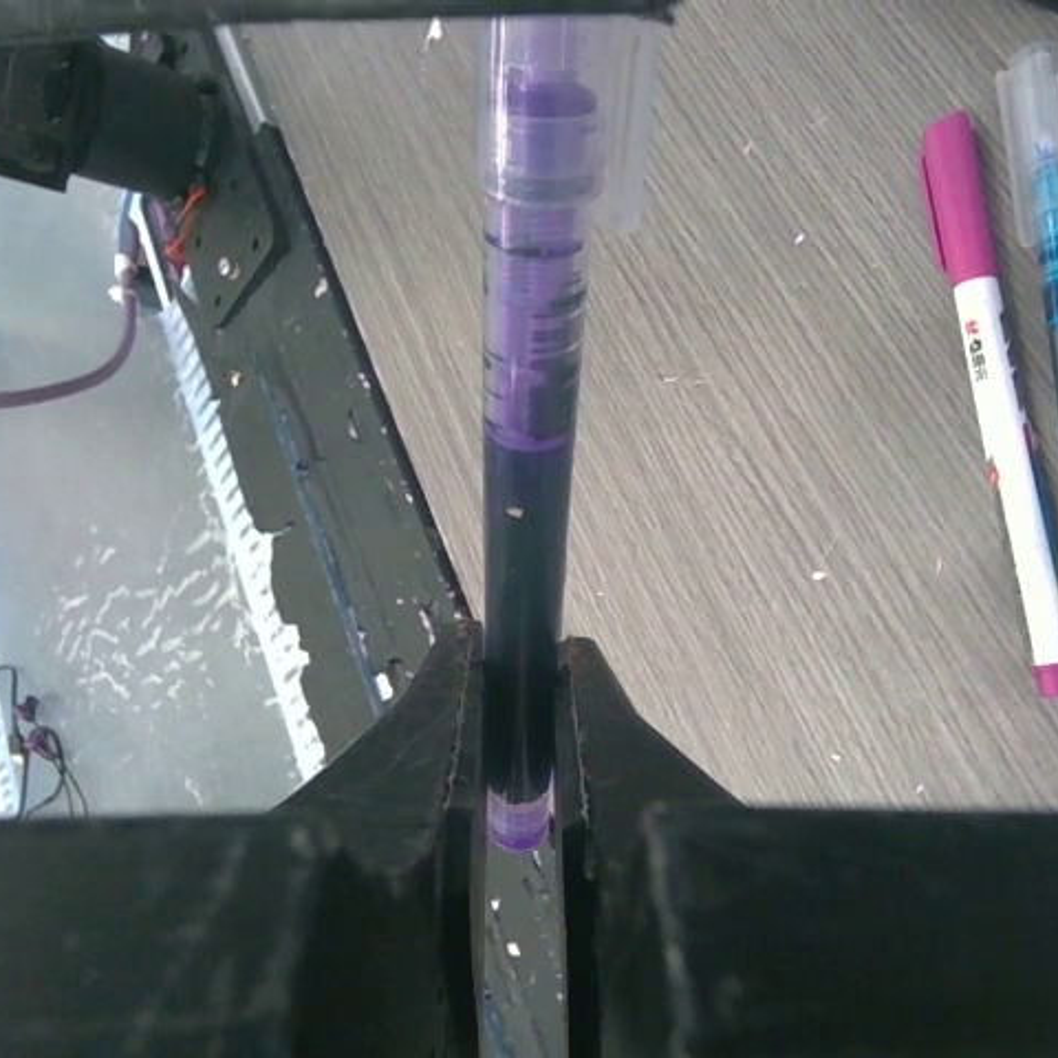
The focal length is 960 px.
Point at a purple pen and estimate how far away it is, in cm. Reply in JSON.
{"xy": [565, 111], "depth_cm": 7.6}
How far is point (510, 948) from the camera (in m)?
0.34
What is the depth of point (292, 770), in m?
0.43
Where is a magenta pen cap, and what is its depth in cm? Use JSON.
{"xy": [948, 148], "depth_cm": 23.0}
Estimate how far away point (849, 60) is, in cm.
25.8
